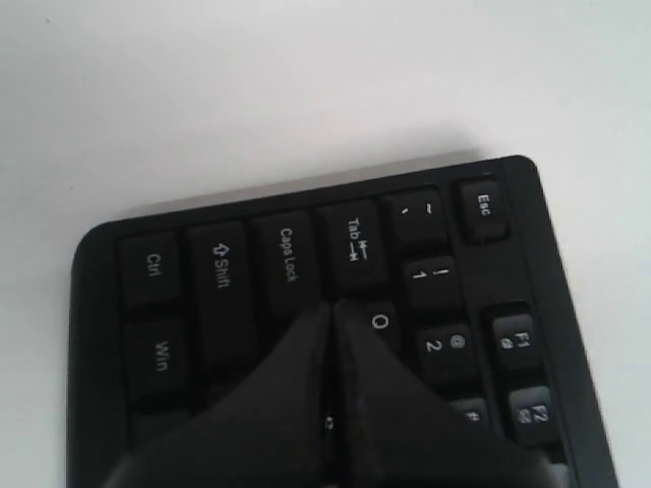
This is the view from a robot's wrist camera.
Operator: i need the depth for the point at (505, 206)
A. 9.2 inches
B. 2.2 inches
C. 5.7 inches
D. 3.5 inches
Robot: C. 5.7 inches
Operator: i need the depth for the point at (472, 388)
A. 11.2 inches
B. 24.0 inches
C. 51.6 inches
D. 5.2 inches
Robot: D. 5.2 inches
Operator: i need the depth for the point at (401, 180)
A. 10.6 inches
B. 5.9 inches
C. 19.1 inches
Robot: B. 5.9 inches
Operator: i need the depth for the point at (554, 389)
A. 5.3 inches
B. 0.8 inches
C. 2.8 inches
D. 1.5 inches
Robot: A. 5.3 inches
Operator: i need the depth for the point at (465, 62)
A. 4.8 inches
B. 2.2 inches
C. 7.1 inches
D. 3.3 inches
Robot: C. 7.1 inches
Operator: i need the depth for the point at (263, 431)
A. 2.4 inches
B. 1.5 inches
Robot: A. 2.4 inches
